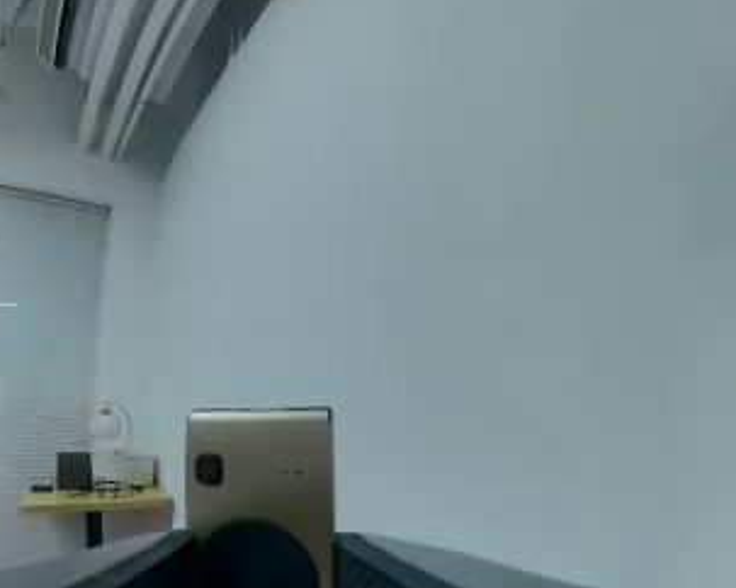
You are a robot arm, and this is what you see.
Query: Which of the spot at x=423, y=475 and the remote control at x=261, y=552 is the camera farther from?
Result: The spot at x=423, y=475 lies farther out.
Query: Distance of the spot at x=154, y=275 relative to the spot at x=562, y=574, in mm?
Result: It comes to 2183 millimetres.
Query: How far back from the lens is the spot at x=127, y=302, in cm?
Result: It's 180.3 centimetres away.
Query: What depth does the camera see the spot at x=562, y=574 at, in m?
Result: That's 0.354 metres.
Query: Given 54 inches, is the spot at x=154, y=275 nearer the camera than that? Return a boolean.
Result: false
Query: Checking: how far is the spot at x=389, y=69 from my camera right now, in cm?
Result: Depth: 75.1 centimetres.
